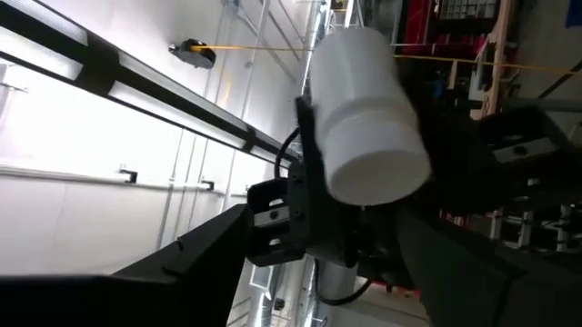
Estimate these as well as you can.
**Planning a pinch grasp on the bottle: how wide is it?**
3.4 cm.

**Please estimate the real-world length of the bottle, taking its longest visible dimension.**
7.3 cm.

